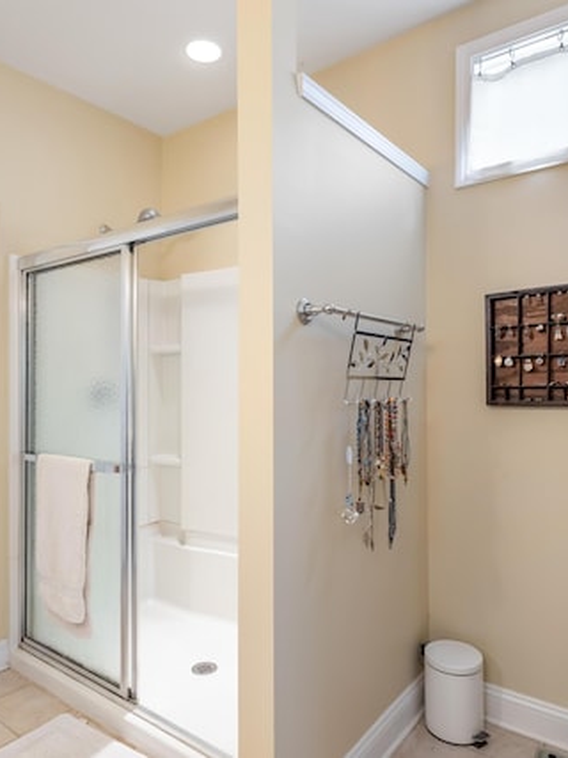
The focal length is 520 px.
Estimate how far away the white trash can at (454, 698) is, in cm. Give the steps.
Edges: (454, 639), (454, 744)
Actual size: about 37.1 cm
Size in the image = 744 - 639 = 105 px
Depth = focal length * actual size / size in the image = 520 * 37.1 / 105 = 183.7 cm
